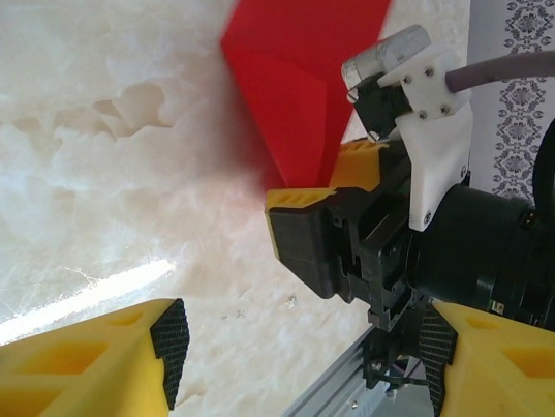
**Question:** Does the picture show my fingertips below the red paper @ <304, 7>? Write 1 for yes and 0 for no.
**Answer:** 1

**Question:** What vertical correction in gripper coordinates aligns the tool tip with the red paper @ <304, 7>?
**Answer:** 5.3 cm up

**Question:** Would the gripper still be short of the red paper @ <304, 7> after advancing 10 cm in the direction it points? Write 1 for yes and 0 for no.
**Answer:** 1

